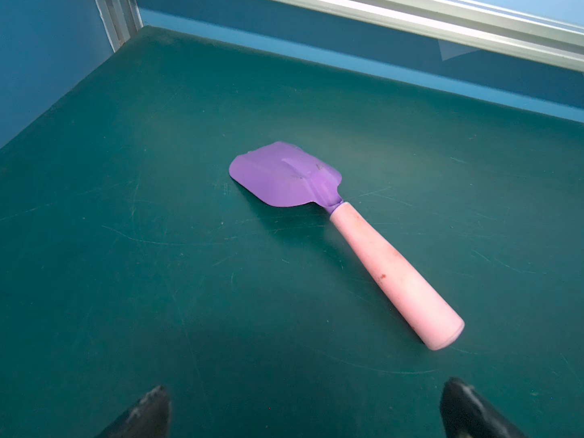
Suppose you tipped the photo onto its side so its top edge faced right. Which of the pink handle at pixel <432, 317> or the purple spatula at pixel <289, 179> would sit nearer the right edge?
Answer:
the purple spatula
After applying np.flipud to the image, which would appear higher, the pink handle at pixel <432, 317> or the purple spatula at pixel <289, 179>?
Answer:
the pink handle
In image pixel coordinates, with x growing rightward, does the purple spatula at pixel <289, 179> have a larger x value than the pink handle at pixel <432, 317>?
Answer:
no
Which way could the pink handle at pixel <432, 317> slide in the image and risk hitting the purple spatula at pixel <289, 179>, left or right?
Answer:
left
